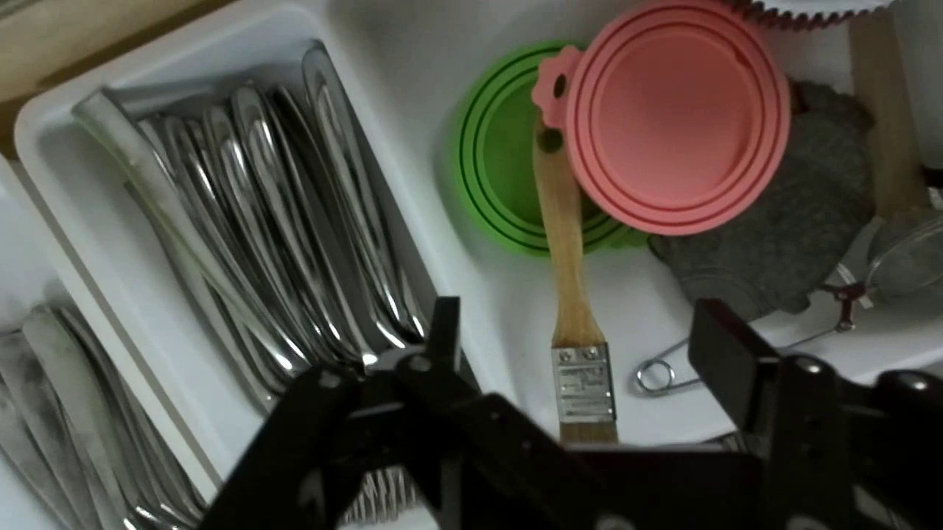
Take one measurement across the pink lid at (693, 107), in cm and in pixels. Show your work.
Physical size ≈ 8.9 cm
Edges: (575, 174), (773, 63)
Size in pixels = √((773 - 575)² + (174 - 63)²) = 227 px
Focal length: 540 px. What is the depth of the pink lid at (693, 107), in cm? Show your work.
Depth = focal length · physical size / size in pixels = 540 · 8.9 / 227 = 21.2 cm
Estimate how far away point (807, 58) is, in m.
0.22
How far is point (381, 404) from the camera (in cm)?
11.4
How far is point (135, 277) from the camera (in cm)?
21.9
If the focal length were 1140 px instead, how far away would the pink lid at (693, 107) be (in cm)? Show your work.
Depth = focal length · physical size / size in pixels = 1140 · 8.9 / 227 = 44.7 cm
